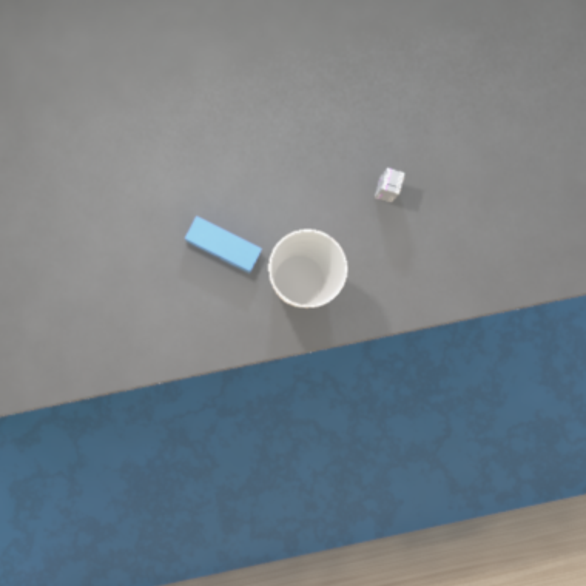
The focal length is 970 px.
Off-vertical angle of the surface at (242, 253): 90 degrees
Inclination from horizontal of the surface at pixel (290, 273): 0 degrees
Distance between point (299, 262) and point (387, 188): 14.7 cm
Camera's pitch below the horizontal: 83 degrees
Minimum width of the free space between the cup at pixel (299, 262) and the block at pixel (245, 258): 2.5 cm
